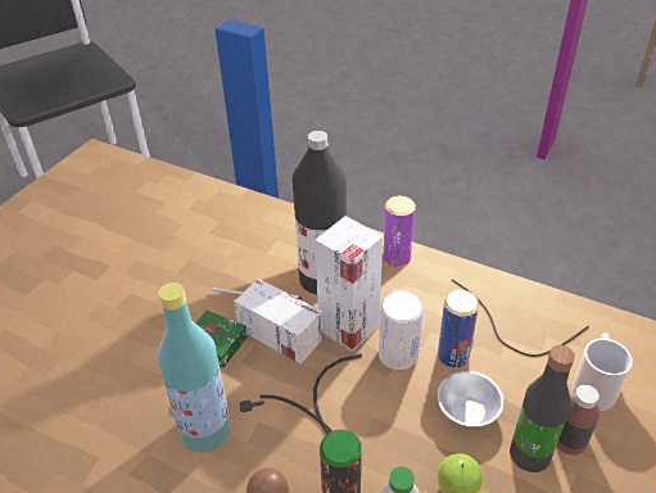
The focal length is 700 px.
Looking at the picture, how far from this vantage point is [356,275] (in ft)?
3.432

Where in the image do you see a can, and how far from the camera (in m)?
(398, 231), 1.240 m

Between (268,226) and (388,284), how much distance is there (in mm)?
282

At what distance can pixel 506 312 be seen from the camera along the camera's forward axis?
121.6cm

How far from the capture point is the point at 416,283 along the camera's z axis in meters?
1.274

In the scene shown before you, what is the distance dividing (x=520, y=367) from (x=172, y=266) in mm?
654

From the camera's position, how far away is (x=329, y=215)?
1.133 meters

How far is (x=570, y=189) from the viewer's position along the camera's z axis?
272.3 centimetres

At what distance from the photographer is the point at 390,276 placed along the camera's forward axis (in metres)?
1.287

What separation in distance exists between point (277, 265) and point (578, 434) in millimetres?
608

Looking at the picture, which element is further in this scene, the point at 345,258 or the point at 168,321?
the point at 345,258

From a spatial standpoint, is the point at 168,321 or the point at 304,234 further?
the point at 304,234

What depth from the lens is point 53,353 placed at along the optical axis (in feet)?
3.854

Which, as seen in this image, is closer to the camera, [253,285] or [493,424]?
[493,424]

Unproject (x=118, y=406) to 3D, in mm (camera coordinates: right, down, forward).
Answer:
(-322, 247, 1095)

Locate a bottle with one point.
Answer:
(191, 375)

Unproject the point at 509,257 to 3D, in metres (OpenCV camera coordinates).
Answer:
(0.641, 0.039, 2.448)

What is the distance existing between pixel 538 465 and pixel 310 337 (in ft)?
1.299

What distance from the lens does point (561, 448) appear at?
1014 mm
